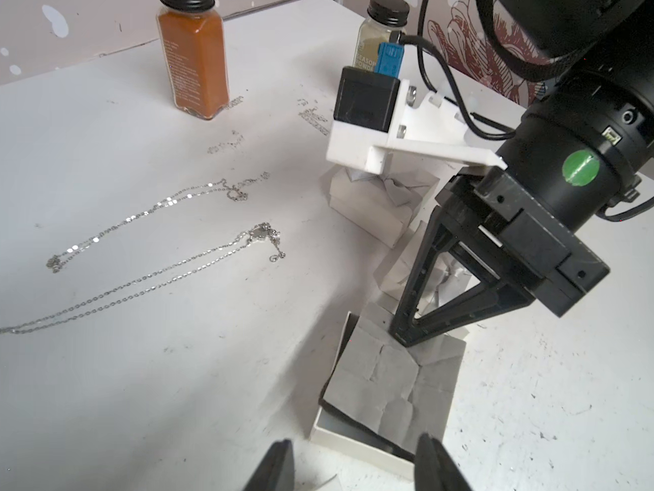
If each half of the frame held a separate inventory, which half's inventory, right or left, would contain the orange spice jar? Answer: left
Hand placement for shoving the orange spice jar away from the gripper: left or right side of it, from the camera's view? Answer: right
